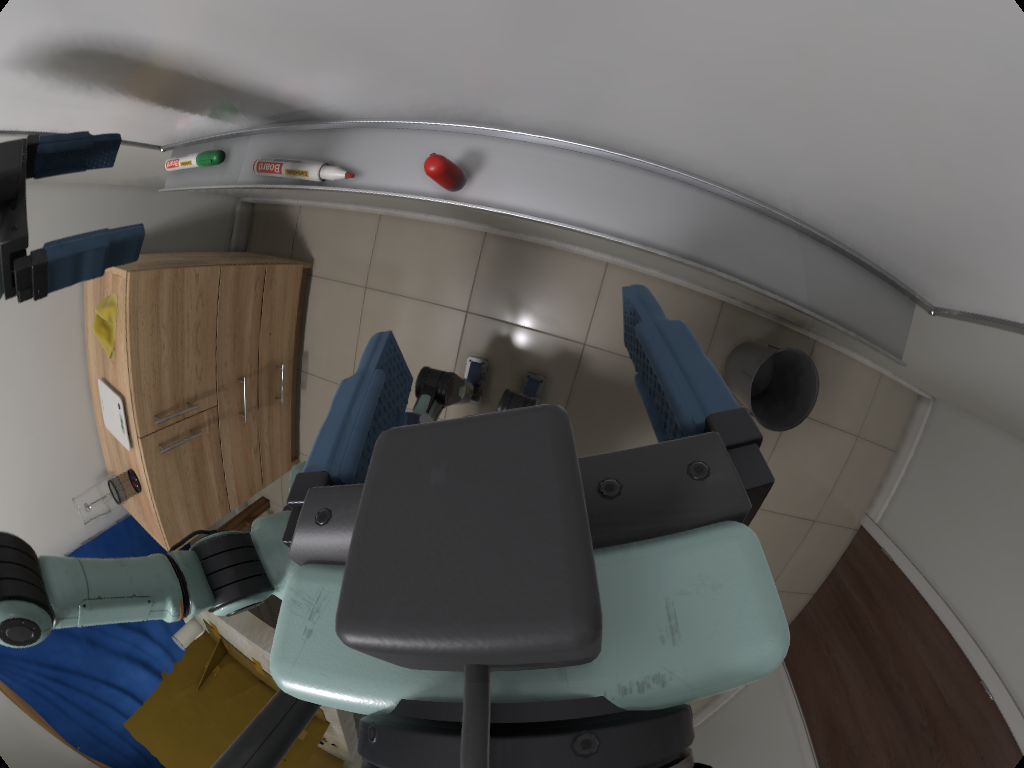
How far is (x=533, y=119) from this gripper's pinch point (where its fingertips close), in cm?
15.2

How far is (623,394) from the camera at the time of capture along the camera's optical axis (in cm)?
122.4

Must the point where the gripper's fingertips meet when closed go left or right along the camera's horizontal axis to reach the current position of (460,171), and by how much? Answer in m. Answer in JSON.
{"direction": "left", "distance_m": 0.035}

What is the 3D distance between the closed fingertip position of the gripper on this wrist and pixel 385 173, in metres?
0.20

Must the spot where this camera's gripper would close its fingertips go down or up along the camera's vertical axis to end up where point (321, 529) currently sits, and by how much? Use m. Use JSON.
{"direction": "down", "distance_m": 0.052}

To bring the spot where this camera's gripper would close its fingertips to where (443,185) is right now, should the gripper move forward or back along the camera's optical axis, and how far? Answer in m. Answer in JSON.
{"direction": "forward", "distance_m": 0.078}

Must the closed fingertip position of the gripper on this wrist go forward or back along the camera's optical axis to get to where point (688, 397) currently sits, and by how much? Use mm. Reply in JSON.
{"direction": "back", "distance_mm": 64}

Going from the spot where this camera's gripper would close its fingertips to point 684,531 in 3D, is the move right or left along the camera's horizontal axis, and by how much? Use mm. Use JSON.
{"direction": "right", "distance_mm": 31}

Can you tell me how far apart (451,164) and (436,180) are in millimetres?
15

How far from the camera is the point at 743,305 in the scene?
0.99 meters

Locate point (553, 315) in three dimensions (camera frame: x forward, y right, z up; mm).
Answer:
(1202, 133, 219)

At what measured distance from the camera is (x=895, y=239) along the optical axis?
13.7cm

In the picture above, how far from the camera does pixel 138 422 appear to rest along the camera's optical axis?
670 millimetres

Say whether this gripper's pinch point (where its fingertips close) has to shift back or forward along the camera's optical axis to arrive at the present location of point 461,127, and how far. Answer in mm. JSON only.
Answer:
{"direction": "forward", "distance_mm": 72}

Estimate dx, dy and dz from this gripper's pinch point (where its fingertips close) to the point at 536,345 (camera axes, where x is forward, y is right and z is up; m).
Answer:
(1.081, 0.081, 0.105)

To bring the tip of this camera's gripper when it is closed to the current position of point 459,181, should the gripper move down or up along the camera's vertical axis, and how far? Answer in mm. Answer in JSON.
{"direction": "up", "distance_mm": 121}

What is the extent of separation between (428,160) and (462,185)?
42 mm

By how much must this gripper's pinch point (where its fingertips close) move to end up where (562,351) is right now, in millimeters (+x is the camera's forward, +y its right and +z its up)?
(1070, 165, 85)

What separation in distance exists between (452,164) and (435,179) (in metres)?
0.02

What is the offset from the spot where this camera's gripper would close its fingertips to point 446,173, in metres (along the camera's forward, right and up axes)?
(0.061, -0.041, 0.115)
